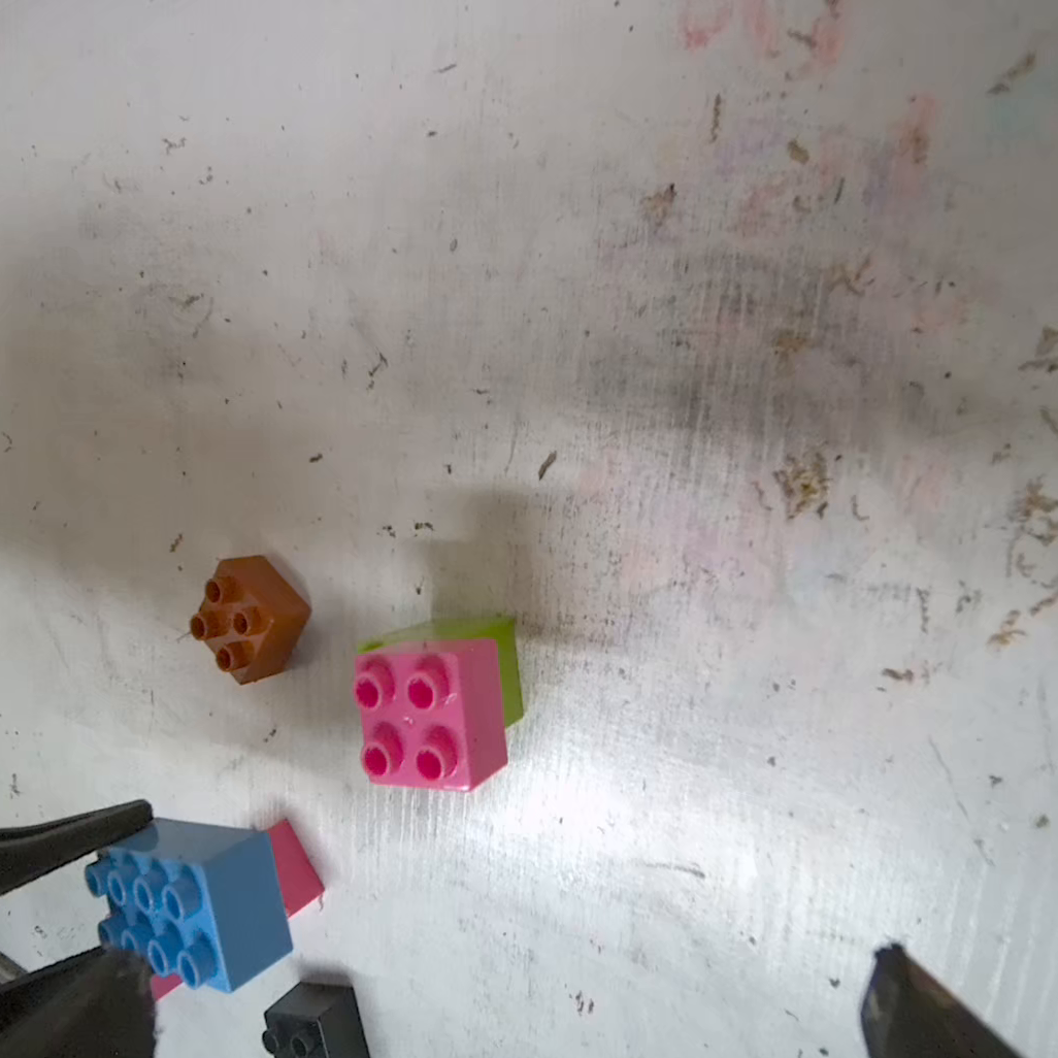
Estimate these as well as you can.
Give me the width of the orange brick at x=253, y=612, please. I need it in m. 0.039
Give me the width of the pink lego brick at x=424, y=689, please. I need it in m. 0.035
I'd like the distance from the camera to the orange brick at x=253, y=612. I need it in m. 0.244
